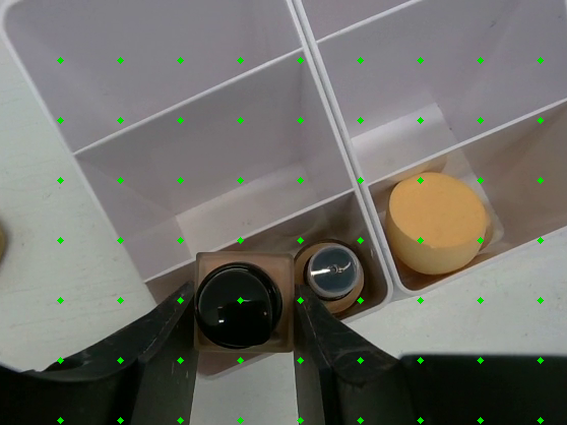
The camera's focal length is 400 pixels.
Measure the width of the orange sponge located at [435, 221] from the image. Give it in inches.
roughly 1.6 inches
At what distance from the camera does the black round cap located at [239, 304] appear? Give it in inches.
roughly 4.9 inches
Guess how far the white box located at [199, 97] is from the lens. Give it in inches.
roughly 5.7 inches
